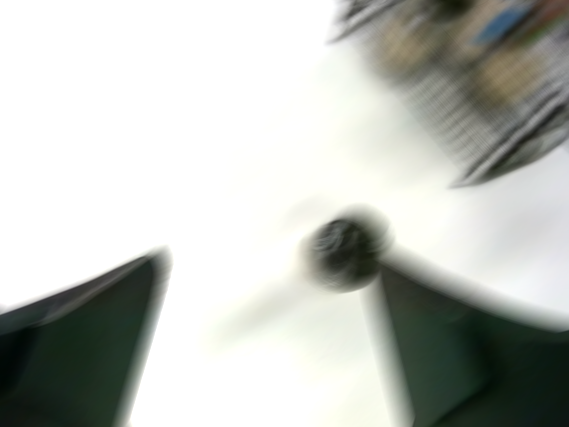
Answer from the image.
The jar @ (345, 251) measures 2.3 inches across.
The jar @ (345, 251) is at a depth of 11.4 inches.
